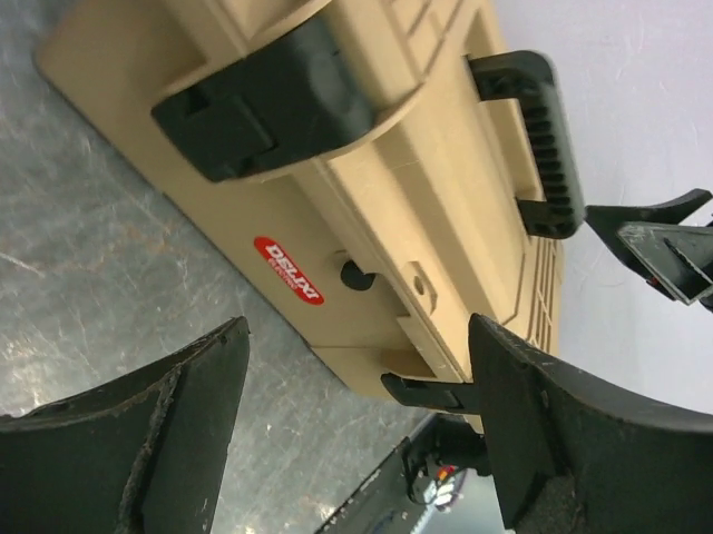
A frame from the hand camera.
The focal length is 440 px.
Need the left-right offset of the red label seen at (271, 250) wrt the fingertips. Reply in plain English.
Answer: Should be 0.066 metres to the left.
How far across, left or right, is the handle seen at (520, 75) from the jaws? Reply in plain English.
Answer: 0.093 metres to the right to line up with the handle seen at (520, 75).
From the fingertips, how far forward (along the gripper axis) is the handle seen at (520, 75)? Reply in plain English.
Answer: 0.163 metres.
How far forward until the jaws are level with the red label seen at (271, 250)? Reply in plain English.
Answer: About 0.139 metres.
